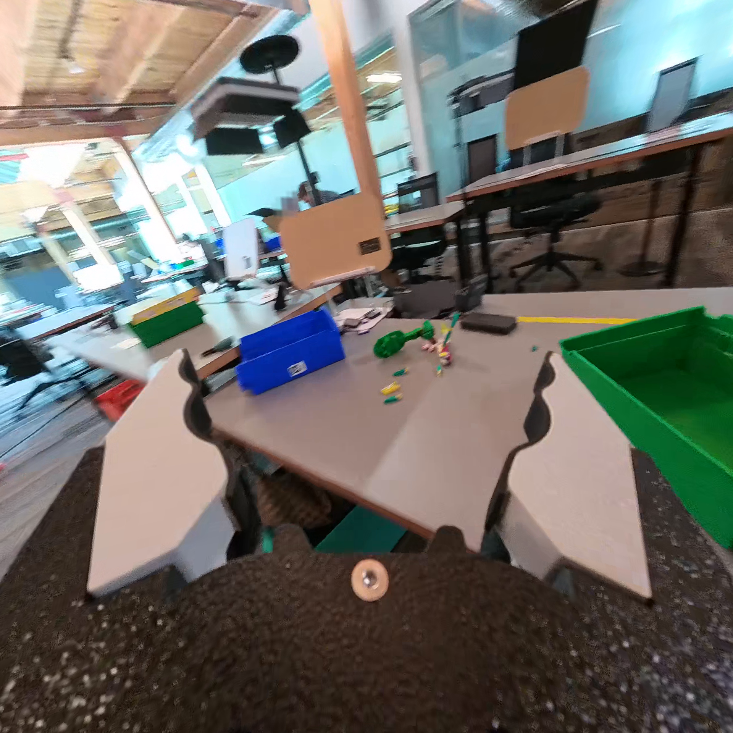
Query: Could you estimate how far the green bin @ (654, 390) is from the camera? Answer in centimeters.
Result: 47.9 cm
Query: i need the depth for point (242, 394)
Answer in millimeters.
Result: 848 mm
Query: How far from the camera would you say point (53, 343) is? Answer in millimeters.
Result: 2082 mm
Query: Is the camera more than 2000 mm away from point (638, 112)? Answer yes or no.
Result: yes
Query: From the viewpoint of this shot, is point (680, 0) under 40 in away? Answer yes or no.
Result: no
